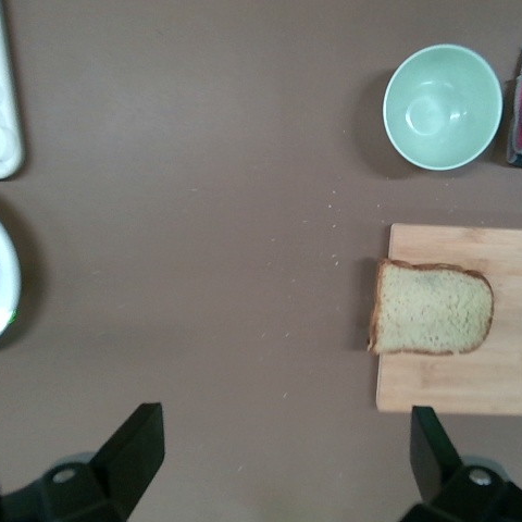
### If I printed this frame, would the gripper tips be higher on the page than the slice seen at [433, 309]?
No

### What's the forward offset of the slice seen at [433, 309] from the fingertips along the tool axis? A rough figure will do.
Roughly 326 millimeters

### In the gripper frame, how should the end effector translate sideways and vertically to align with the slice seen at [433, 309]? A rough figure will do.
Right by 147 millimeters and down by 33 millimeters

